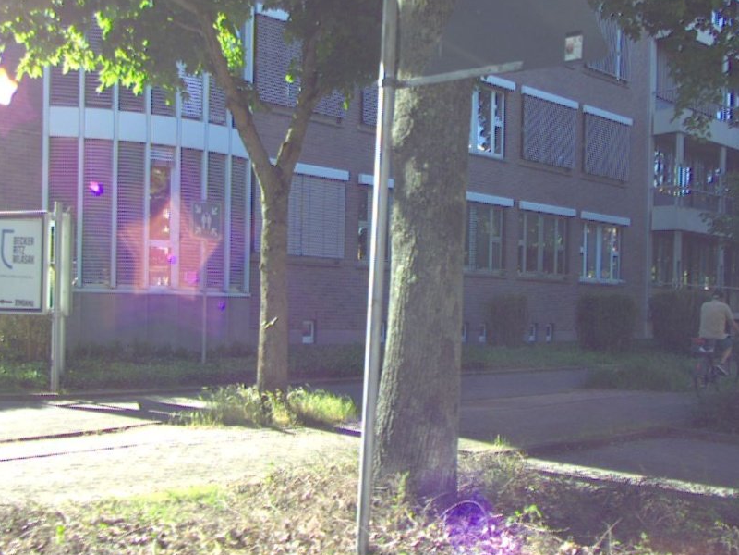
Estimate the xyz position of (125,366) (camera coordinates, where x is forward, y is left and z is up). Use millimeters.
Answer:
(14187, 3885, -1353)

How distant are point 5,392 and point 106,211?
7.46m

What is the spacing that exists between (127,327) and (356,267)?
7769 millimetres

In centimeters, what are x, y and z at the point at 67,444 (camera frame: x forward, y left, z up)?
(818, 280, -149)

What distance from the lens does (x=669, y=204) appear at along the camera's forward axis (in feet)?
120

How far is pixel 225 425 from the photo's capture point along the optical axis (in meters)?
9.49

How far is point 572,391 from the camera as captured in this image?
15.3 m

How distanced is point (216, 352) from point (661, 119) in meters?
25.3

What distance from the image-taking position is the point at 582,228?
3294 centimetres

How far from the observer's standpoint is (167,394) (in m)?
12.3

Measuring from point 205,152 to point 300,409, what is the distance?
1062cm

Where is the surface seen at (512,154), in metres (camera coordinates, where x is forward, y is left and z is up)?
(29.93, -4.40, 3.67)

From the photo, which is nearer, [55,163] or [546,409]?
[546,409]

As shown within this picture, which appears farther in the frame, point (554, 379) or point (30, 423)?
point (554, 379)

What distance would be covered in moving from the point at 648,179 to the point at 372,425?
1346 inches

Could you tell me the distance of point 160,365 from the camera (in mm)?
13950

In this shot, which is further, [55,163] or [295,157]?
[55,163]

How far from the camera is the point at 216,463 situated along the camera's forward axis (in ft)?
24.5

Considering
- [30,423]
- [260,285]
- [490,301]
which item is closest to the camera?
[30,423]

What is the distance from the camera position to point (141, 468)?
23.2ft

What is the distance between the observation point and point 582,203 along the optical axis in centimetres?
3295

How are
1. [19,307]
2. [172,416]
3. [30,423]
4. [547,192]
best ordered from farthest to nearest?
1. [547,192]
2. [19,307]
3. [172,416]
4. [30,423]

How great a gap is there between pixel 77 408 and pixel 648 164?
98.2 feet
